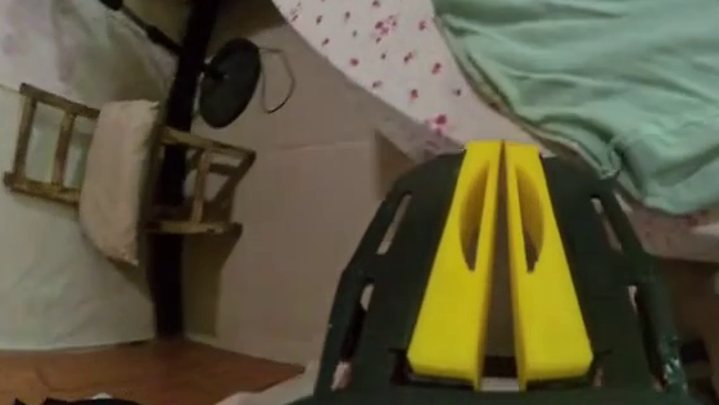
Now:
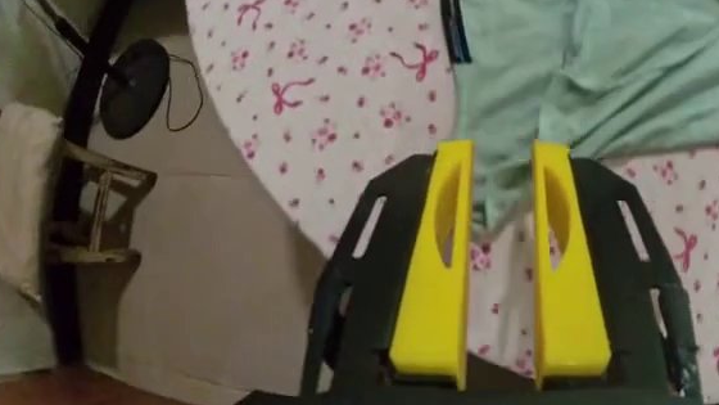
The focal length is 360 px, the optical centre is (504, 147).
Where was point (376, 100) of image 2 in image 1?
out of view
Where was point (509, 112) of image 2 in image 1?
out of view
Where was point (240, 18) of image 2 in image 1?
out of view
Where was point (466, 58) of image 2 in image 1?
out of view
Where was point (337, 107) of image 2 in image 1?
out of view
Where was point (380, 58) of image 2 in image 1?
out of view
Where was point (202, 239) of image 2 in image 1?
[300, 203]
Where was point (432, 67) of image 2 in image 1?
out of view
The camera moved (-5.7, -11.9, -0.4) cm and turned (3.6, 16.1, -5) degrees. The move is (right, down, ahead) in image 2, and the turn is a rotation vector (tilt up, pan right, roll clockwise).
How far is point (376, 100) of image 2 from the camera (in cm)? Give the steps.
Match in image 1: out of view, so can't triangulate
Estimated depth ≈ 24.4 cm
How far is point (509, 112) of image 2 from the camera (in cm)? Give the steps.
Match in image 1: out of view, so can't triangulate
Estimated depth ≈ 25.1 cm
